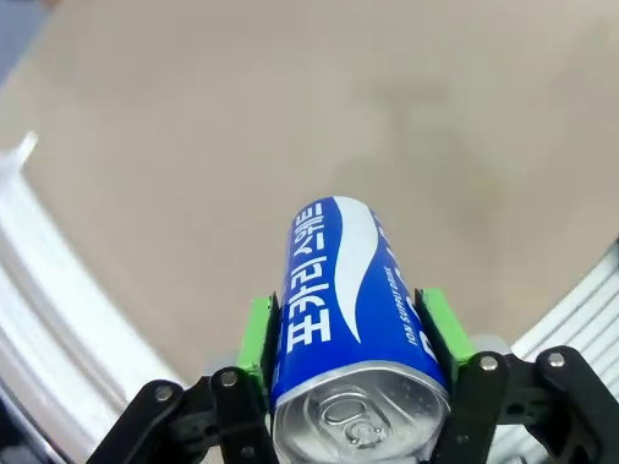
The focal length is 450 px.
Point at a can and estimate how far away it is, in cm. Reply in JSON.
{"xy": [360, 396], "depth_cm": 10.3}
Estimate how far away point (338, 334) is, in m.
0.108
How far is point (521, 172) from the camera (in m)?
0.382
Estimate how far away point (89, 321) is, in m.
0.426
